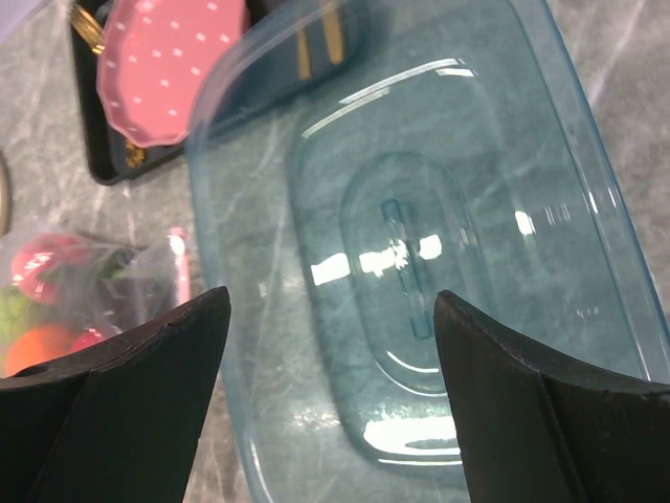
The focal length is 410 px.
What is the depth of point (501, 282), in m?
0.279
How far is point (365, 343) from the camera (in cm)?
32.1
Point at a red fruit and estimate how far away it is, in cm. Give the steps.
Location: (47, 252)
Edge pixels: (25, 293), (67, 234)
Apparent size = sqrt((67 - 25)^2 + (293 - 234)^2) = 72 px
Physical size ≈ 7.2 cm
Depth = focal length * physical size / apparent size = 410 * 7.2 / 72 = 41.0 cm
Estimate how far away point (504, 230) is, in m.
0.280
